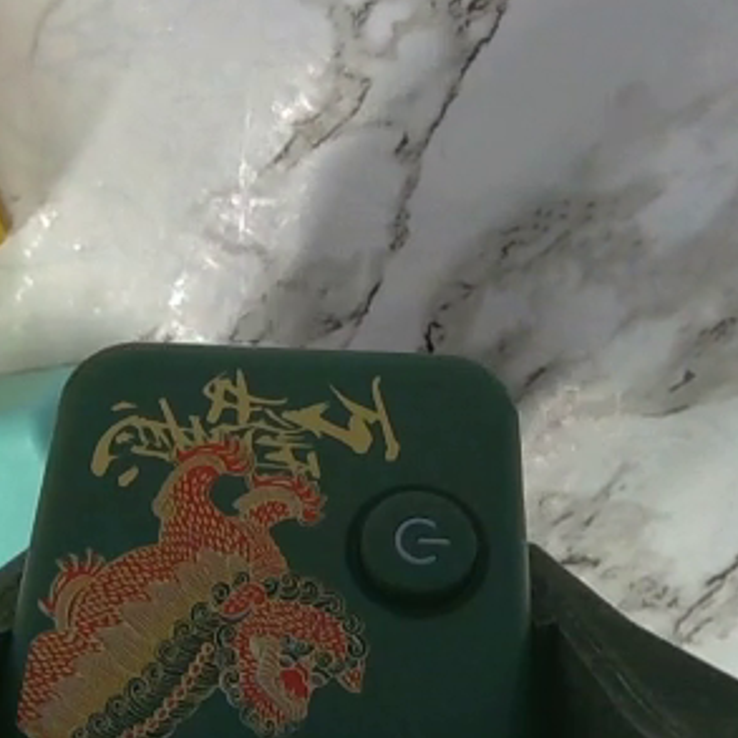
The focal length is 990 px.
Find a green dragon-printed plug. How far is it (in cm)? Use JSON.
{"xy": [273, 668], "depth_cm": 9.7}
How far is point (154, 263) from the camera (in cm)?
18.1
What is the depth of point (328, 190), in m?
0.167
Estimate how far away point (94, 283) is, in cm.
18.7
